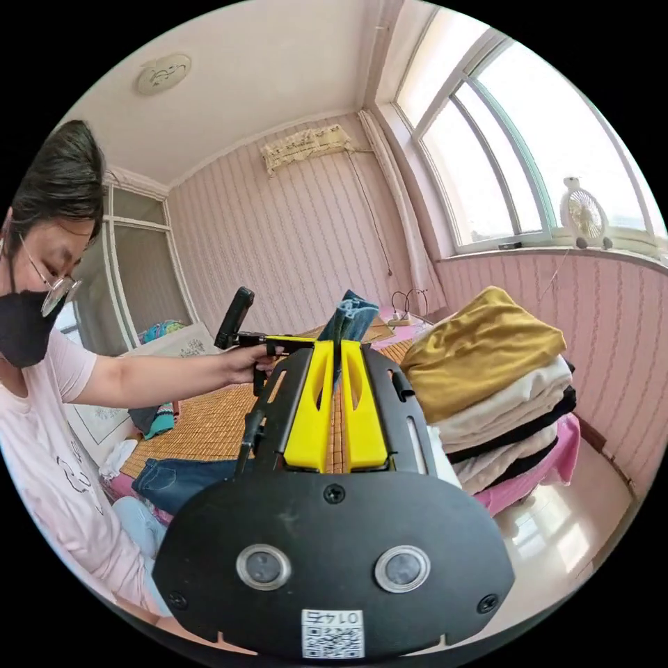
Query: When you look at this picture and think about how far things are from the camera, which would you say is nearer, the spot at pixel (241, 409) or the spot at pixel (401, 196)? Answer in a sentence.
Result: Pretty sure it's the spot at pixel (241, 409).
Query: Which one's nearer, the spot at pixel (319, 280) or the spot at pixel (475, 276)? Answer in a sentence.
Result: That's the spot at pixel (475, 276).
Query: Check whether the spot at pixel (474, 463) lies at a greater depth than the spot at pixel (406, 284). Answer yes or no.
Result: no
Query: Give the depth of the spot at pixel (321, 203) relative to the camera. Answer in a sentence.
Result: That's 1.77 metres.
